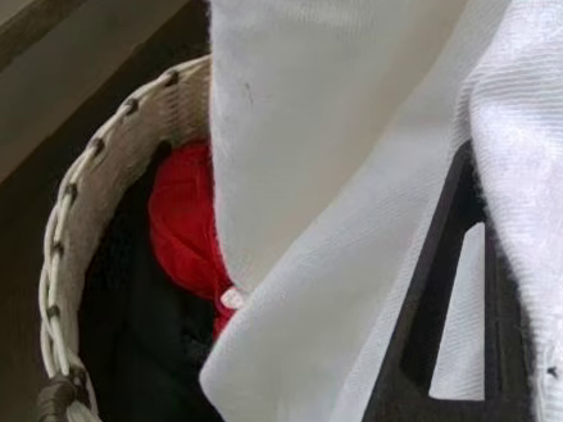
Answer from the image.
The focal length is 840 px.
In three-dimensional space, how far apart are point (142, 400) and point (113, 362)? 0.037 m
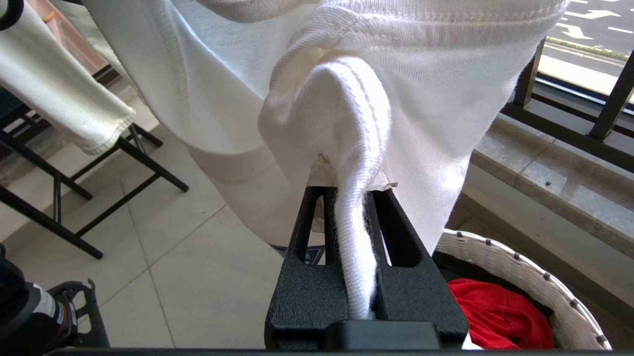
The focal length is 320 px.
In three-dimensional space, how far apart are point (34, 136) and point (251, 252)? 1.050 m
